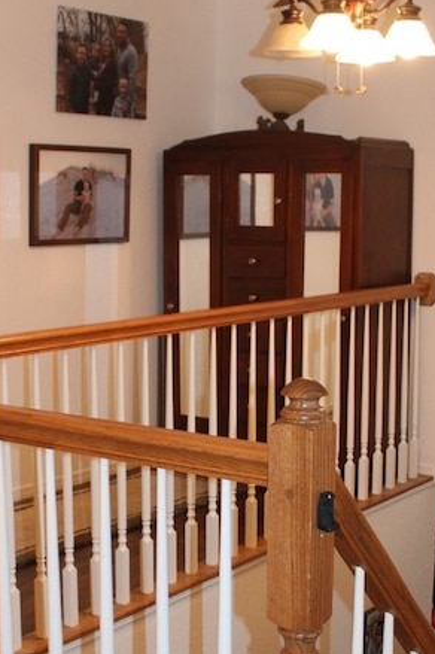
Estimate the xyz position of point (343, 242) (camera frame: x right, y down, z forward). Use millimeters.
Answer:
(598, -401, 5431)

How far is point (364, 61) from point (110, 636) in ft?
6.35

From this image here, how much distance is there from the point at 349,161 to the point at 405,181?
0.49m

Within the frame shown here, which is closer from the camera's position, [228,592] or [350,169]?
[228,592]

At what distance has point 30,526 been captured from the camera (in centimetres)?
486

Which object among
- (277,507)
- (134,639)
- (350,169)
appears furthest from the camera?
(350,169)

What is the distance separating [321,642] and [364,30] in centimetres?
268

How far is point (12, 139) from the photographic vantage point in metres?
5.13

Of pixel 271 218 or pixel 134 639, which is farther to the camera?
pixel 271 218

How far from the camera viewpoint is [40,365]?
5107 mm

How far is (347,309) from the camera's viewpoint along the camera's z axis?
210 inches

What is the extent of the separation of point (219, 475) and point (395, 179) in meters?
3.95

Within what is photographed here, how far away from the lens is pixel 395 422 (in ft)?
18.7

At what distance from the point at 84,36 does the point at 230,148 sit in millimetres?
886

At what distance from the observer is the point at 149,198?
5947mm

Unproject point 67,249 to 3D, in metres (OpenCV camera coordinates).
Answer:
(-0.72, -0.37, 5.46)

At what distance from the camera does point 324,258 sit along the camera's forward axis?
217 inches

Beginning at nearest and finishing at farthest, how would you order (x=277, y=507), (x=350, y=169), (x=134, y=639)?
(x=277, y=507) → (x=134, y=639) → (x=350, y=169)

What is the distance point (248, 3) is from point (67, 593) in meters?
3.80

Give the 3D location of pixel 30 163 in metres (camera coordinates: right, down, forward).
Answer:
(-0.85, -0.74, 5.21)

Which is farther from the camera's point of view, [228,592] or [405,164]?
[405,164]

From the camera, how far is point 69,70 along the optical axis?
17.6ft

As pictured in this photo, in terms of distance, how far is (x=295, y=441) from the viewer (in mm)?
1821
